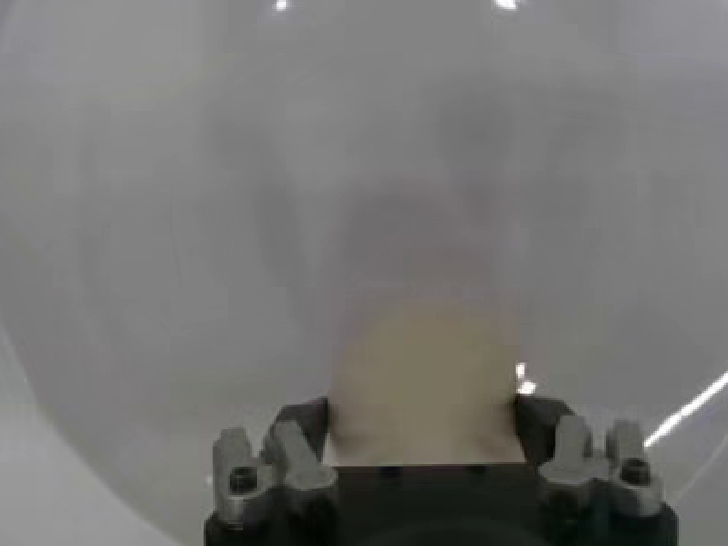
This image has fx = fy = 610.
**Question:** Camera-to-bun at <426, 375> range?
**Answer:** The camera sees the bun at <426, 375> at a depth of 0.225 meters.

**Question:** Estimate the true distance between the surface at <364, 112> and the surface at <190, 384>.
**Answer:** Between the surface at <364, 112> and the surface at <190, 384>, the distance is 0.130 meters.

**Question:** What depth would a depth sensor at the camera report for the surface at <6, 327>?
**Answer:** The picture puts the surface at <6, 327> at a depth of 0.248 meters.

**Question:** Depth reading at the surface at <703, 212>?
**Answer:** Looking through the camera, the surface at <703, 212> is about 0.239 meters away.

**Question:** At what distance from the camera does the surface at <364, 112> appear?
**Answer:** The range from the camera to the surface at <364, 112> is 0.246 meters.

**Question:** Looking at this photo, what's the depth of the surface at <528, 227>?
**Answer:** Looking through the camera, the surface at <528, 227> is about 0.244 meters away.

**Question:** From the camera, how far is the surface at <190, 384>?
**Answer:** In camera coordinates, the surface at <190, 384> has a depth of 0.249 meters.

